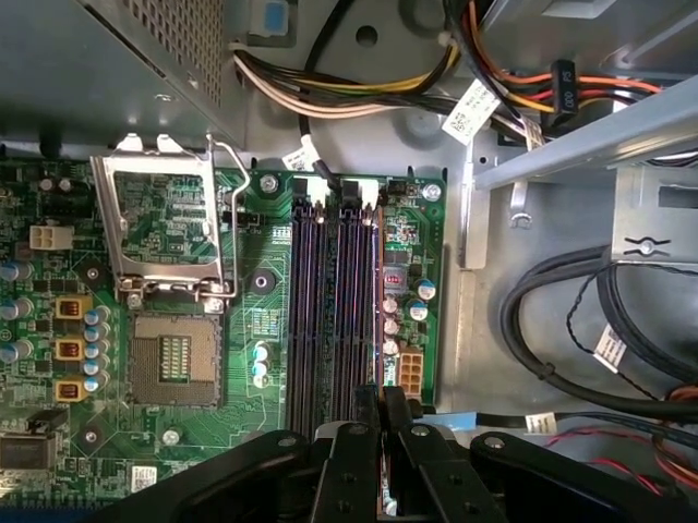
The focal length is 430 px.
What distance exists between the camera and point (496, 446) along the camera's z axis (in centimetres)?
10.4

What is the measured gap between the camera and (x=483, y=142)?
19.6 centimetres

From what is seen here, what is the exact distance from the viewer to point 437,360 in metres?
0.21

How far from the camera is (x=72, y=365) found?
0.629 feet

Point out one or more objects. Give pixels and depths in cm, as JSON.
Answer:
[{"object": "ram", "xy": [376, 311], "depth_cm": 18.2}]

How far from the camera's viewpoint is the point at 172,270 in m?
0.18

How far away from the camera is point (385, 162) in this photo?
0.659ft

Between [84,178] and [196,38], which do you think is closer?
[196,38]

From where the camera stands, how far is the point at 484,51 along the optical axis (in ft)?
0.50

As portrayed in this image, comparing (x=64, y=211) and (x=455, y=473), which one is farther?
(x=64, y=211)

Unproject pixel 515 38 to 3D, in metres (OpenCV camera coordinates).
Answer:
(0.059, -0.082, 0.153)

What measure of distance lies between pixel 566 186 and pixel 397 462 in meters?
0.16

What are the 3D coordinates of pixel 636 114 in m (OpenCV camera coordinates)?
(0.059, -0.031, 0.088)

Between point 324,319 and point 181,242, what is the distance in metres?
0.07

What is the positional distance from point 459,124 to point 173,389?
0.17 meters

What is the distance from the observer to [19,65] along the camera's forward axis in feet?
0.33

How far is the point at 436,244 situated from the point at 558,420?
0.323 feet

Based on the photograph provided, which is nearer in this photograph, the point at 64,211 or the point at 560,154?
the point at 560,154
